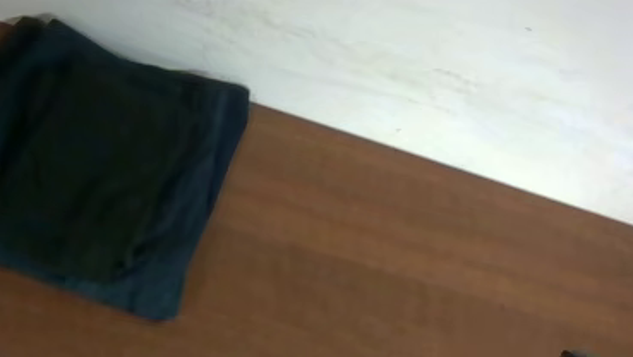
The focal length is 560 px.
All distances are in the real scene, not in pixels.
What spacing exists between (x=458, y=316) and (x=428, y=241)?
86 mm

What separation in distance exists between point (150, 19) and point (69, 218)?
20.6 centimetres

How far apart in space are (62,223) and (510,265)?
47.4cm

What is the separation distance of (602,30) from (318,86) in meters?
0.26

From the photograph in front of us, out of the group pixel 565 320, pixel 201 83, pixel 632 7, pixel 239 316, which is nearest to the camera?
pixel 632 7

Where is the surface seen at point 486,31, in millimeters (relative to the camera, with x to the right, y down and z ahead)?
(142, -123, 476)

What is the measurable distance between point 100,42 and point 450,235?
435mm

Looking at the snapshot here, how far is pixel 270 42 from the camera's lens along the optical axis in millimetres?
534

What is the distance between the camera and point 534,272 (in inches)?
25.42

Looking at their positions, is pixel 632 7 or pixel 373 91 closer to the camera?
pixel 632 7

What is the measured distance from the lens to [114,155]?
0.50 metres

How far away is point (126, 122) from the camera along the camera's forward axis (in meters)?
0.52

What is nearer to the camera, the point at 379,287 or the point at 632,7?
the point at 632,7

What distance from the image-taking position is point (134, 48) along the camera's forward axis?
22.76 inches

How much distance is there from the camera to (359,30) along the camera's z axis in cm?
50.1

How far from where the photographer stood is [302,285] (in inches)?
21.94

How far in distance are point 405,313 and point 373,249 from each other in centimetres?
7.3

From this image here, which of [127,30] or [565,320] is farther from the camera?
[565,320]

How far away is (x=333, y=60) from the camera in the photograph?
1.776ft

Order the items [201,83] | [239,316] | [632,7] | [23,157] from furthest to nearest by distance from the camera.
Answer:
[201,83] → [239,316] → [23,157] → [632,7]

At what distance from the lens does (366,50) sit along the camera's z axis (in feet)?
1.71

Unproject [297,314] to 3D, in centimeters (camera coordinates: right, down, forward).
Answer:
(-1.9, 13.3, 54.4)

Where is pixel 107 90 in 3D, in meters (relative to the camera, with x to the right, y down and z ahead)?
(-0.200, -0.084, 0.523)
